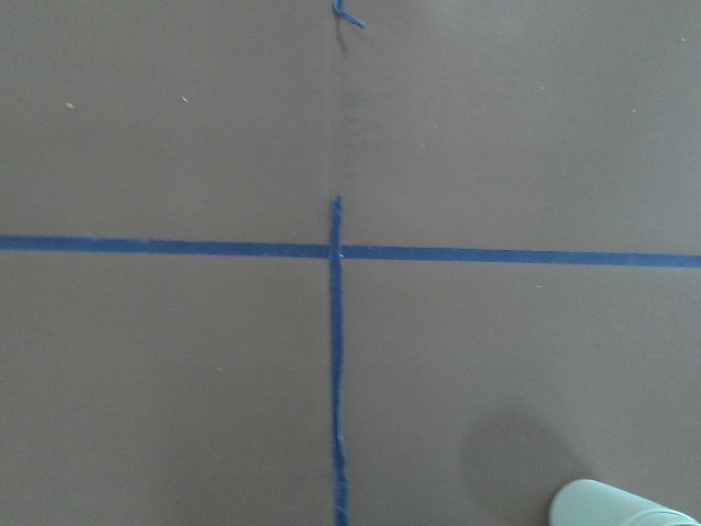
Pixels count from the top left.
Operator: How far is the spot at pixel (514, 18) from where the picture was taken?
Robot: 0.397 meters
Operator: distance the spot at pixel (517, 98) and the spot at pixel (260, 250)
Robot: 0.229 meters
Operator: depth of the spot at pixel (260, 250)
Robot: 0.364 meters
Operator: Tell me the distance between the spot at pixel (558, 402) and the spot at pixel (299, 98).
Robot: 0.298 meters
Operator: i need the depth for the spot at pixel (148, 423)
Robot: 0.348 meters
